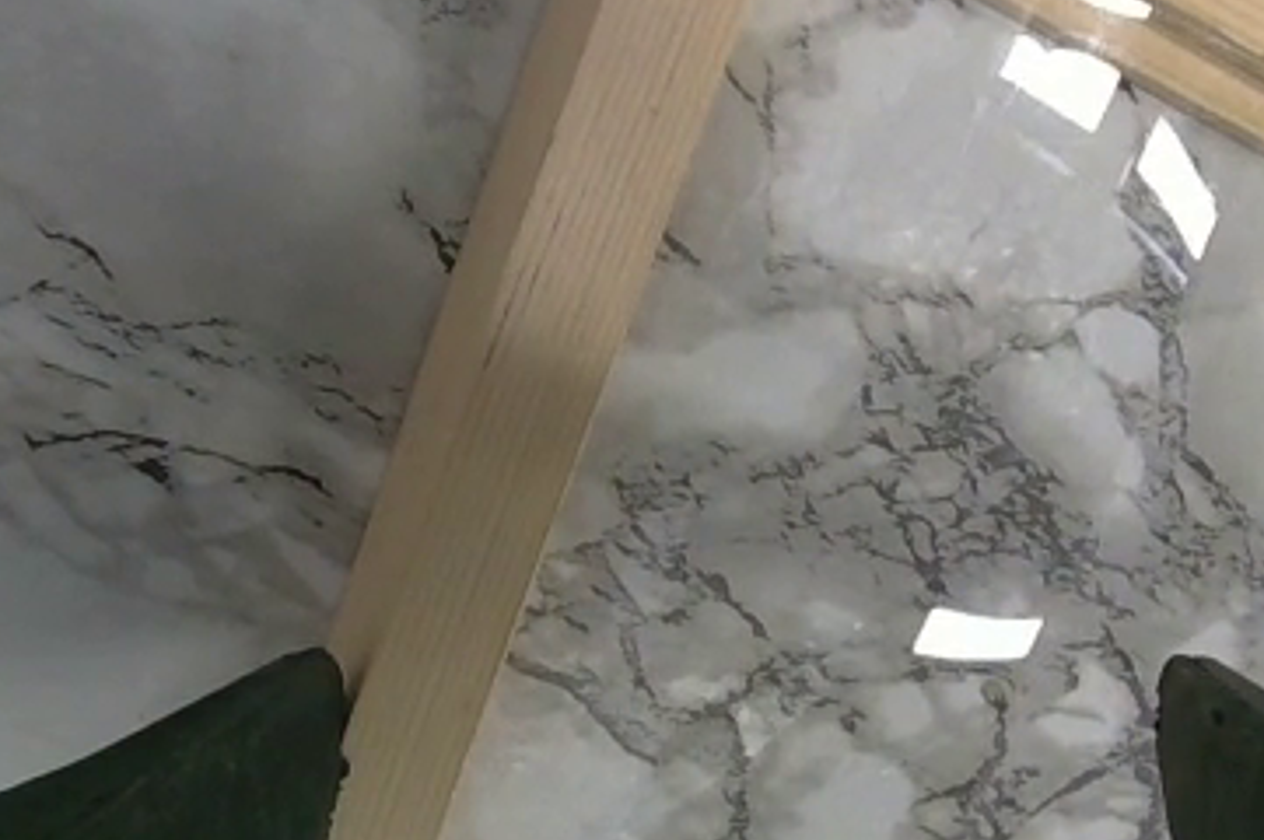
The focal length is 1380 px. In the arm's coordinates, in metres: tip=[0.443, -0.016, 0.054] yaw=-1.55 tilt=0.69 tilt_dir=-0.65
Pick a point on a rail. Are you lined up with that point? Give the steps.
Rail: pixel (519, 428)
Where the gripper would land, going straight down: (628, 571)
Error right in the picture ~ -0.016 m
Error up in the picture ~ 0.024 m
Picture right, in the arm's axes = (cos(yaw), sin(yaw)) = (cos(-1.55), sin(-1.55)) = (0.021, -1.000)
Picture up, in the arm's axes = (-sin(yaw), cos(yaw)) = (1.000, 0.021)
Move = error right * picture right + error up * picture up = -0.016 * (0.021, -1.000) + 0.024 * (1.000, 0.021) = (0.024, 0.017) m
New position = tip + move = (0.443, -0.016) + (0.024, 0.017) = (0.467, 0.001) m
Length of the move = sqrt(0.024**2 + 0.017**2) = 0.029 m
Lined up (within 0.02 m)? 0.029 >= 0.02, so no
